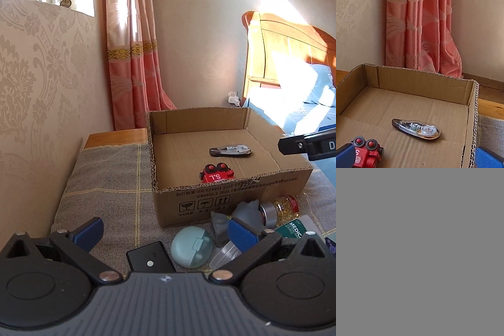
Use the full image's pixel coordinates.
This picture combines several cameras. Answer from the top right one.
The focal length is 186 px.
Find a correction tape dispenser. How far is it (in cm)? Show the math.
Location: (417, 129)
Endpoints: (391, 123), (440, 134)
Size in pixels = √((440 - 391)² + (134 - 123)²) = 50 px
Real size ≈ 8.7 cm
Depth = focal length × real size / size in pixels = 186 × 8.7 / 50 = 32.4 cm
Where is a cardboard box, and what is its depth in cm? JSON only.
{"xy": [422, 87], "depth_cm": 39.4}
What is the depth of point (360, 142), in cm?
26.3
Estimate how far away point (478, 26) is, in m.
1.206
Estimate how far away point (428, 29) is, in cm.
94.9
